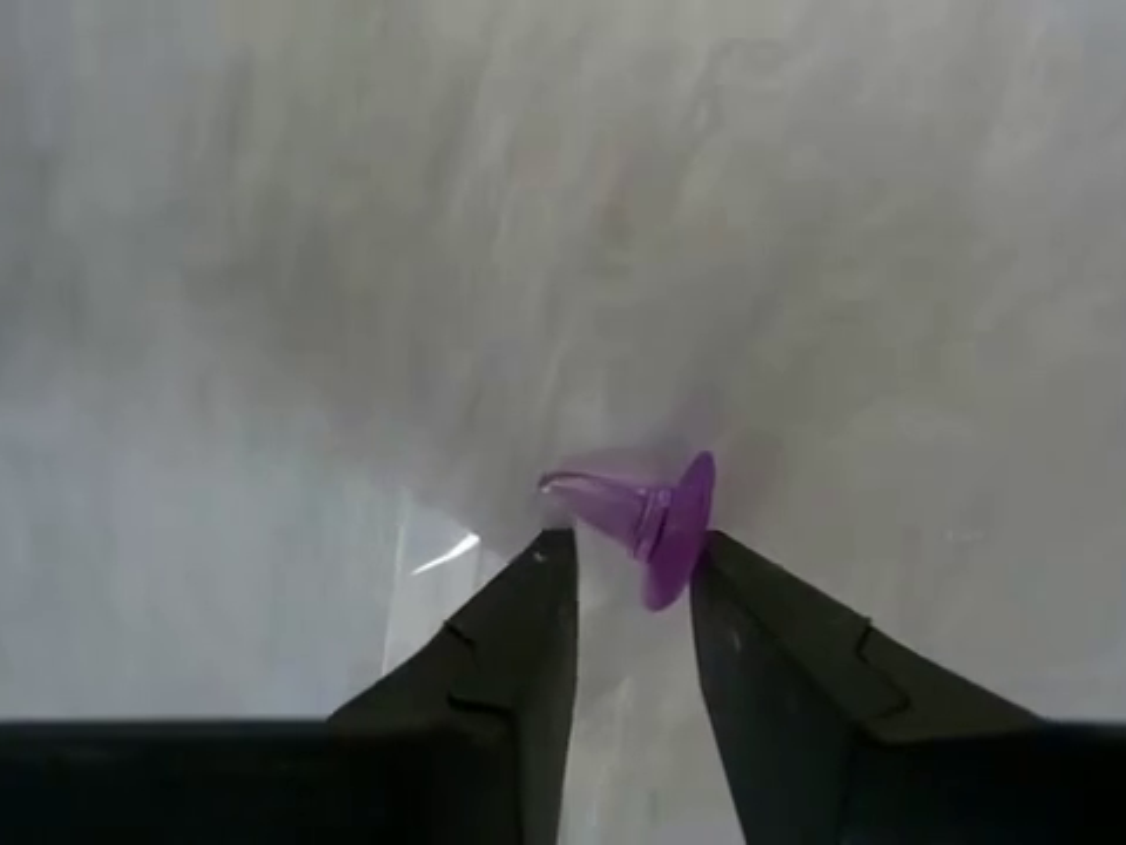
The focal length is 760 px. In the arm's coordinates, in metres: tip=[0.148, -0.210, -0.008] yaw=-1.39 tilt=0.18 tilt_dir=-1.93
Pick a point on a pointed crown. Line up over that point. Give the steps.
Pointed crown: pixel (594, 491)
Where the gripper would land: (634, 562)
Gap right in the image ≈ -0.006 m
Gap up in the image ≈ 0.012 m
Image right, in the arm's axes = (cos(yaw), sin(yaw)) = (cos(-1.39), sin(-1.39)) = (0.180, -0.984)
Image up, in the arm's axes = (-sin(yaw), cos(yaw)) = (0.984, 0.180)
Move = gap right × image right + gap up × image up = -0.006 × (0.180, -0.984) + 0.012 × (0.984, 0.180) = (0.011, 0.008) m
Goal = tip + move = (0.148, -0.210) + (0.011, 0.008) = (0.159, -0.202) m
Length of the move = √(0.011² + 0.008²) = 0.014 m
Already lined up (within 0.02 m)? 0.014 < 0.02, so yes
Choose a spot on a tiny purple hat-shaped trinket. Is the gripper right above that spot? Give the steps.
Tiny purple hat-shaped trinket: pixel (665, 510)
Where the gripper would land: (634, 562)
Gap right in the image ≈ 0.004 m
Gap up in the image ≈ 0.008 m
Image right, in the arm's axes = (cos(yaw), sin(yaw)) = (cos(-1.39), sin(-1.39)) = (0.180, -0.984)
Image up, in the arm's axes = (-sin(yaw), cos(yaw)) = (0.984, 0.180)
Move = gap right × image right + gap up × image up = 0.004 × (0.180, -0.984) + 0.008 × (0.984, 0.180) = (0.009, -0.002) m
Goal = tip + move = (0.148, -0.210) + (0.009, -0.002) = (0.157, -0.212) m
Length of the move = √(0.009² + (-0.002)²) = 0.009 m
Lined up (within 0.02 m)? 0.009 < 0.02, so yes
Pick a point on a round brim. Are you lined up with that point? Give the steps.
Round brim: pixel (662, 583)
Where the gripper would land: (634, 562)
Gap right in the image ≈ 0.004 m
Gap up in the image ≈ -0.005 m
Image right, in the arm's axes = (cos(yaw), sin(yaw)) = (cos(-1.39), sin(-1.39)) = (0.180, -0.984)
Image up, in the arm's axes = (-sin(yaw), cos(yaw)) = (0.984, 0.180)
Move = gap right × image right + gap up × image up = 0.004 × (0.180, -0.984) + (-0.005) × (0.984, 0.180) = (-0.004, -0.005) m
Goal = tip + move = (0.148, -0.210) + (-0.004, -0.005) = (0.144, -0.215) m
Length of the move = √((-0.004)² + (-0.005)²) = 0.006 m
Lined up (within 0.02 m)? 0.006 < 0.02, so yes
